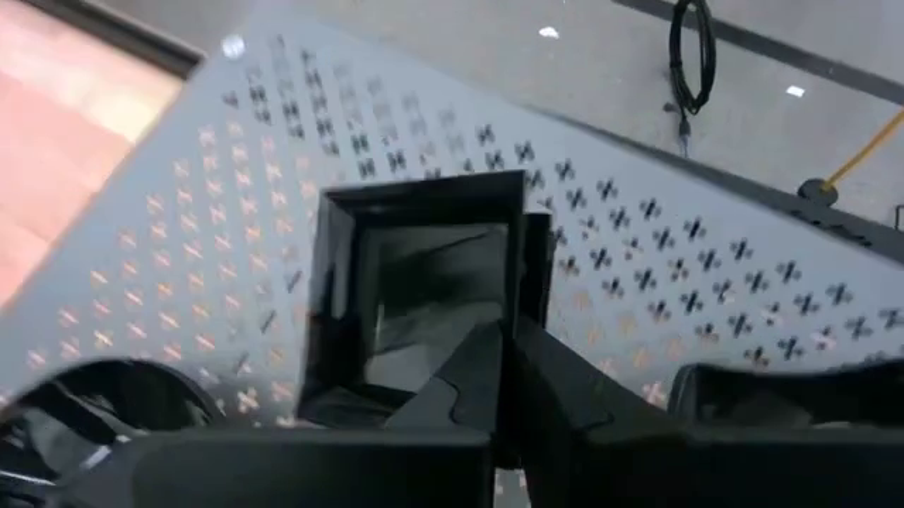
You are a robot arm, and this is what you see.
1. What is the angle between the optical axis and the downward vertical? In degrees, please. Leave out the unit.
17
